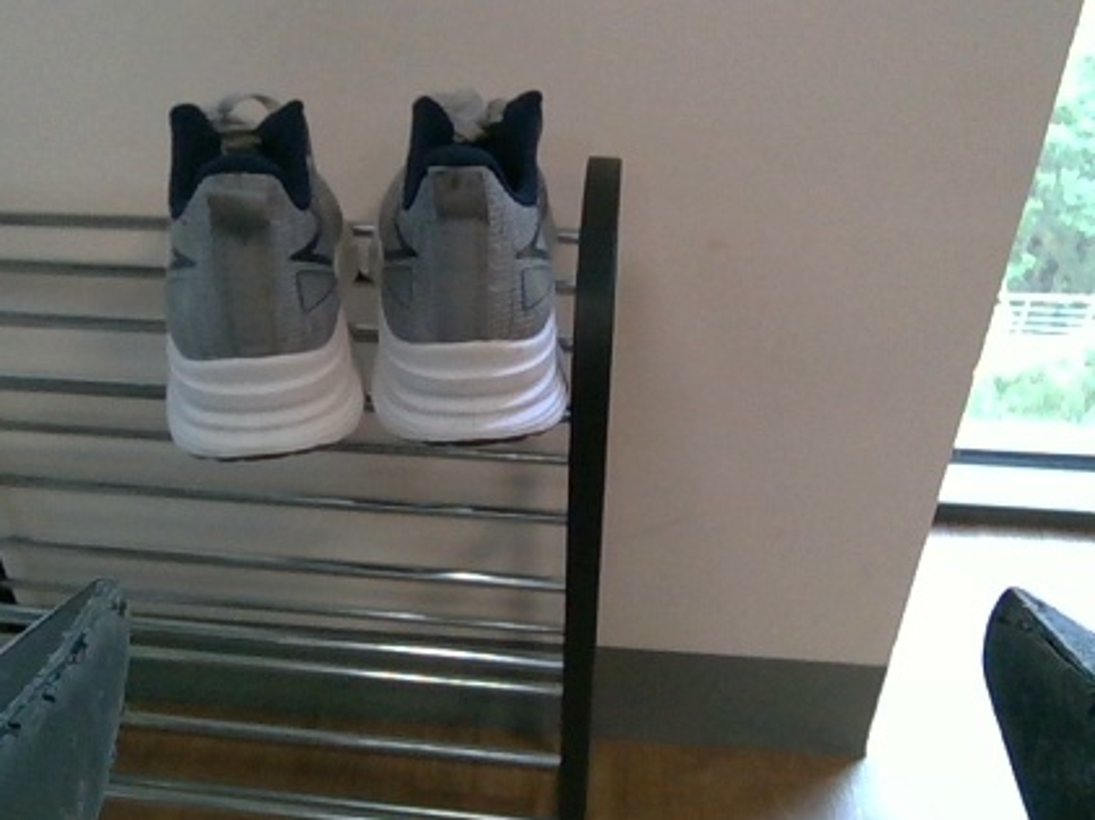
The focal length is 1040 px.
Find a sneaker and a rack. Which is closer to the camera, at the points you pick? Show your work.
Sneaker: pixel (468, 333), depth ≈ 39.6 cm
Rack: pixel (348, 784), depth ≈ 88.6 cm
Compare the depths: 39.6 < 88.6
Answer: sneaker
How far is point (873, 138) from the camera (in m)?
0.580
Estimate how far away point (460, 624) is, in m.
0.810
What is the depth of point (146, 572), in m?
0.825
